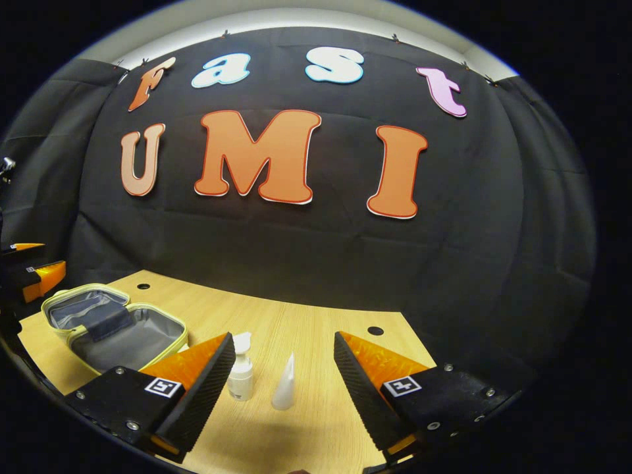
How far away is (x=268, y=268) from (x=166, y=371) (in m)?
0.565

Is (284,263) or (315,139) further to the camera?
(284,263)

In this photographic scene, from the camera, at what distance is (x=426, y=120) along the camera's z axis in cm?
48.1

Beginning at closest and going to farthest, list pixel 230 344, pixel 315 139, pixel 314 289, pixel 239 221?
pixel 230 344, pixel 315 139, pixel 239 221, pixel 314 289

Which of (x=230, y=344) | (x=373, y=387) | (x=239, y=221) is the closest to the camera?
(x=373, y=387)

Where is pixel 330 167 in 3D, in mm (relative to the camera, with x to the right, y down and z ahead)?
(43, -204, 525)

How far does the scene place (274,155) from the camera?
20.11 inches

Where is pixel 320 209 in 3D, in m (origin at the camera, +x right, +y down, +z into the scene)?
(0.014, -0.082, 0.558)

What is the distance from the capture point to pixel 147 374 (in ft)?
0.172

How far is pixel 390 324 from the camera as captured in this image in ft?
1.968

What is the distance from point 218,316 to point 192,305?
0.110m

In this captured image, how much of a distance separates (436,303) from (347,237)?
446 millimetres

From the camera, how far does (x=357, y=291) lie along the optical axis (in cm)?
64.2

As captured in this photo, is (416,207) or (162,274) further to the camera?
(162,274)

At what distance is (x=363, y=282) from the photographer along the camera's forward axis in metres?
0.631

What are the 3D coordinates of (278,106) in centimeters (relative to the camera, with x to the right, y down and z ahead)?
(-8.8, -41.9, 48.5)

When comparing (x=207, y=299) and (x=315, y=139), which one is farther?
(x=207, y=299)

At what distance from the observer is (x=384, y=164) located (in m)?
0.520

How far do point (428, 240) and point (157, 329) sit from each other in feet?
2.628

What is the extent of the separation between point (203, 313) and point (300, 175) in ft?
1.712

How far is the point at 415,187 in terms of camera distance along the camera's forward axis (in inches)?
21.11

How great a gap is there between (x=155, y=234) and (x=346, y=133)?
28.50 inches

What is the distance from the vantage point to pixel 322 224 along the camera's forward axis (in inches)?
22.51
